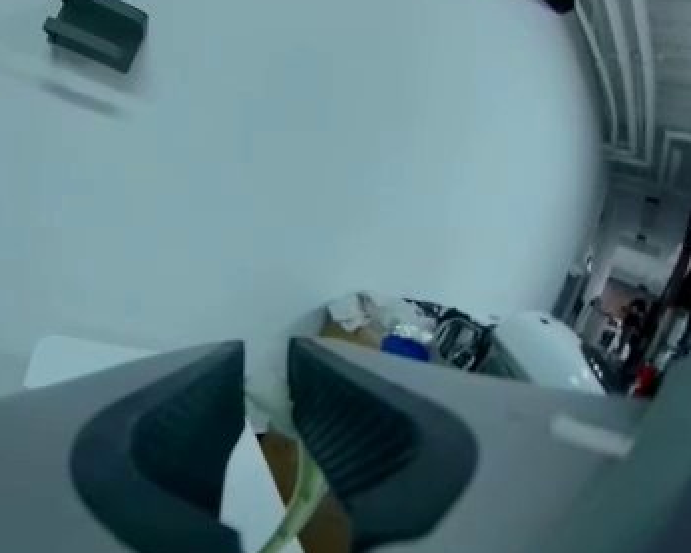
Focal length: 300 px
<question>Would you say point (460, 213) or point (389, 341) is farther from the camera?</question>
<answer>point (460, 213)</answer>
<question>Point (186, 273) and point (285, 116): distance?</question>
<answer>42.3 cm</answer>
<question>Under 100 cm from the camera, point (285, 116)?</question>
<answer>yes</answer>
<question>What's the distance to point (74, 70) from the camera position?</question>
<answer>29.7 cm</answer>
